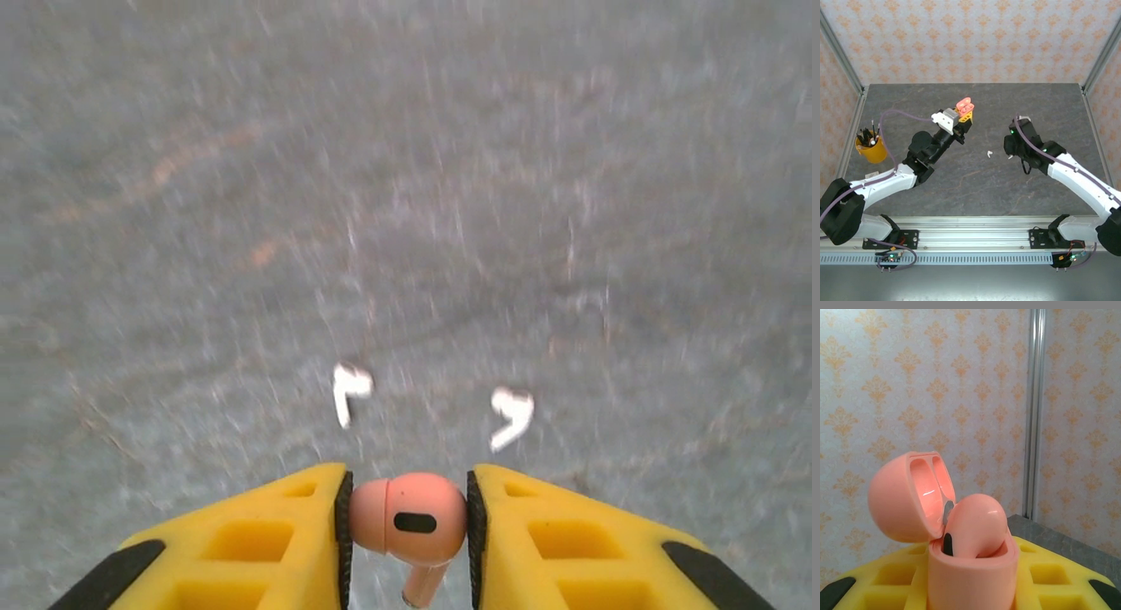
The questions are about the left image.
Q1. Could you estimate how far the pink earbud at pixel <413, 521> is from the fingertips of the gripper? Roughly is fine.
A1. roughly 8 millimetres

